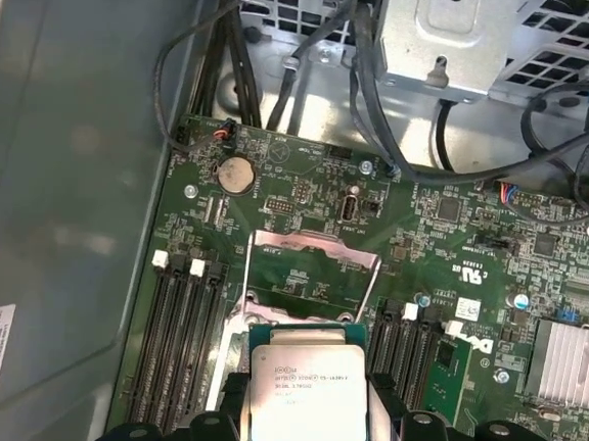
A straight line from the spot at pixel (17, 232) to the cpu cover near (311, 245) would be fourteen centimetres long.
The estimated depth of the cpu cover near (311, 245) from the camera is twenty-two centimetres.
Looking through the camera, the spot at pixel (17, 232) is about twelve centimetres away.
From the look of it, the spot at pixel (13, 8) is nine centimetres from the camera.
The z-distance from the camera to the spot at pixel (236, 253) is twenty-three centimetres.
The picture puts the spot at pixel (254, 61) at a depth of twenty-six centimetres.
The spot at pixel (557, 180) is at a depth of twenty-five centimetres.
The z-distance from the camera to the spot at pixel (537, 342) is twenty-three centimetres.
